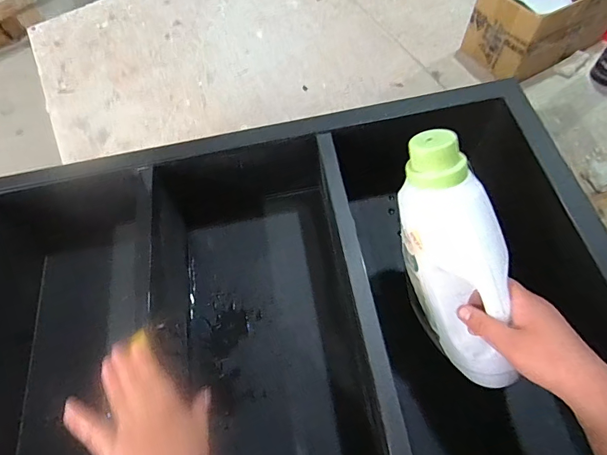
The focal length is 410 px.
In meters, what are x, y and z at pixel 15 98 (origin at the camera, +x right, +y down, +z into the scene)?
(-1.413, -0.632, 1.843)

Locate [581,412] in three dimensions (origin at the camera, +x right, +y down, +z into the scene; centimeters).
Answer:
(23.0, 15.2, 37.2)

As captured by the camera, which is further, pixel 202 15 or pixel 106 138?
pixel 202 15

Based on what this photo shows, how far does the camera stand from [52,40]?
0.910 meters

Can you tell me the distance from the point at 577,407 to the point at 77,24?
3.833 feet

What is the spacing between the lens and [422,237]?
0.449 m

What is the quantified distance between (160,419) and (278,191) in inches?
14.70

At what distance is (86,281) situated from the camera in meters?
0.696

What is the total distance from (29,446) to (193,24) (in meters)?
0.875

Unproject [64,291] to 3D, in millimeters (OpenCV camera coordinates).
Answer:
(-411, 108, 680)

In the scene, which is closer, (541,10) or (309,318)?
(309,318)

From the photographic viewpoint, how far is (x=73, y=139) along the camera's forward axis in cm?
79.4

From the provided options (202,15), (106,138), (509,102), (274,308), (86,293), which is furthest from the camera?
(202,15)

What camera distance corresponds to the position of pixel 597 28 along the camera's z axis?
746 millimetres

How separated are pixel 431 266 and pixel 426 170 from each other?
0.108 m

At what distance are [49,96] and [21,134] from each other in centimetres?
123.9

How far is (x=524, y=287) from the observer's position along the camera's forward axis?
16.73 inches

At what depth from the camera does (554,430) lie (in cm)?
52.7

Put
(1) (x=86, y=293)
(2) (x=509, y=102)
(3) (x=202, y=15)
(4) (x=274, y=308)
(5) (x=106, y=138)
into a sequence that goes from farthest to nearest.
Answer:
1. (3) (x=202, y=15)
2. (5) (x=106, y=138)
3. (1) (x=86, y=293)
4. (4) (x=274, y=308)
5. (2) (x=509, y=102)

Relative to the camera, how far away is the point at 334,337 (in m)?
0.601

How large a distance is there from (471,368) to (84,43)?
1023mm

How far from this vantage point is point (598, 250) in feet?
1.502

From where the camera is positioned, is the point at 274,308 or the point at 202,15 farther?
the point at 202,15
